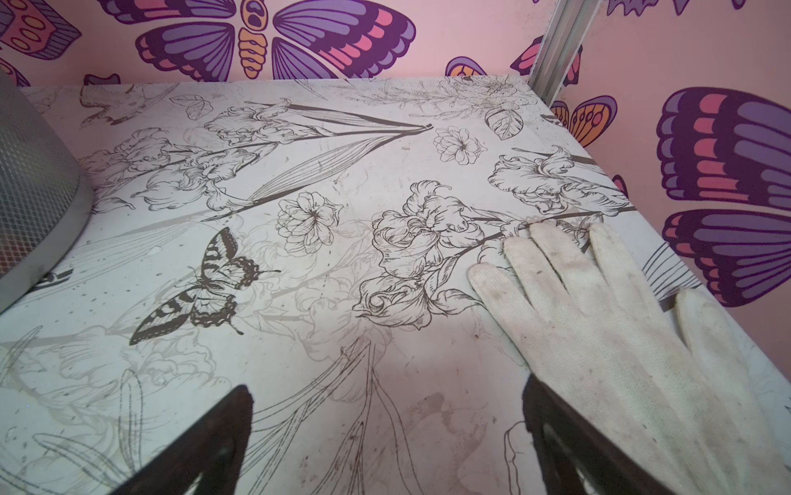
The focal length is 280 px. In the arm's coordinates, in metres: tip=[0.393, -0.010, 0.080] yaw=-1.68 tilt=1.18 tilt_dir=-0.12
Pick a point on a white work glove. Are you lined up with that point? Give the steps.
White work glove: at (665, 397)
Going straight down, the gripper lands at: (387, 437)
Gap right in the picture ≈ 0.158 m
Gap up in the picture ≈ 0.018 m
Picture right, in the arm's axes = (cos(yaw), sin(yaw)) = (cos(-1.68), sin(-1.68)) = (-0.109, -0.994)
Picture up, in the arm's axes = (-sin(yaw), cos(yaw)) = (0.994, -0.109)
Move = gap right × picture right + gap up × picture up = 0.158 × (-0.109, -0.994) + 0.018 × (0.994, -0.109) = (0.001, -0.159) m
Goal = tip + move = (0.393, -0.010) + (0.001, -0.159) = (0.394, -0.169) m
Distance to move = √(0.001² + (-0.159)²) = 0.159 m
Lined up (within 0.02 m)? 0.159 ≥ 0.02, so no
